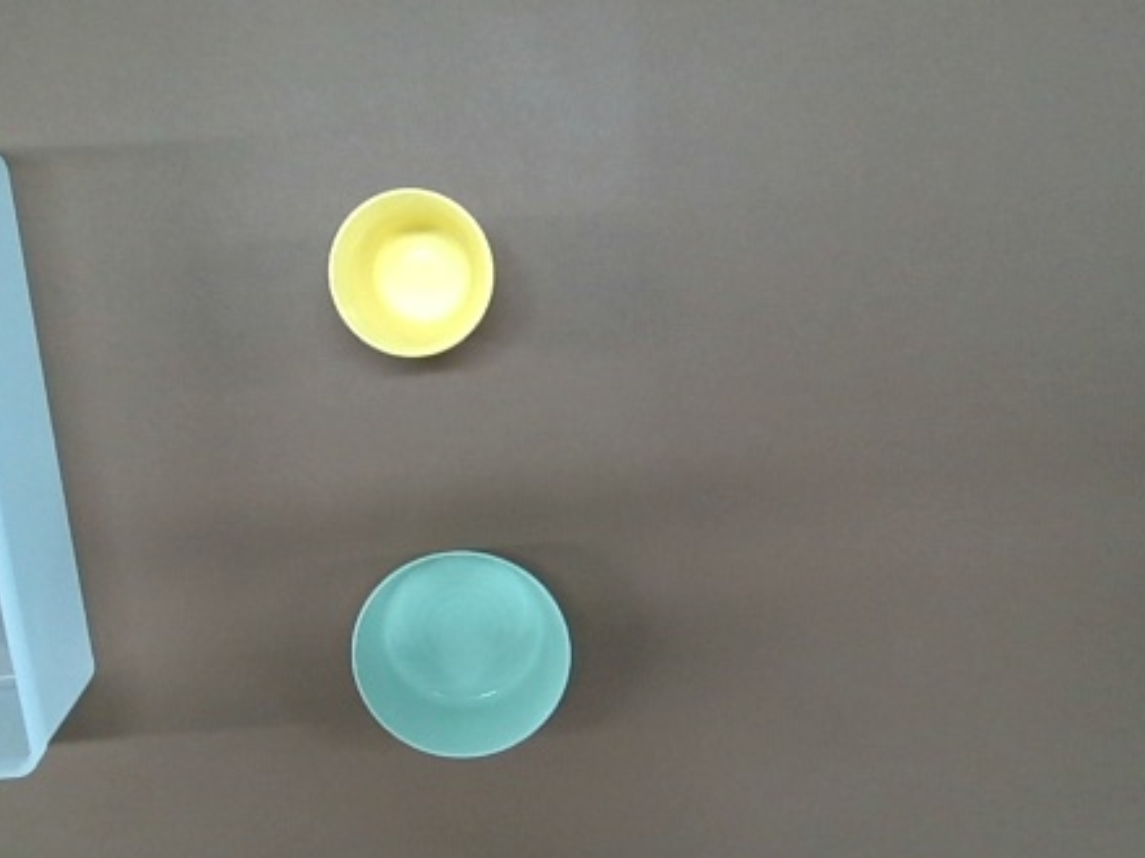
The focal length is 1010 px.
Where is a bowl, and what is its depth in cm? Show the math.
Location: (460, 637)
Edges: (353, 654), (569, 654)
Span in the image = 569 − 353 = 216 px
Real span ≈ 12.4 cm
Depth = focal length × real span ÷ span in the image = 1010 × 12.4 ÷ 216 = 58.0 cm
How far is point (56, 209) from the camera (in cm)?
53.7
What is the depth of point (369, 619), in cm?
58.6
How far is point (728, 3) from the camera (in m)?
0.515
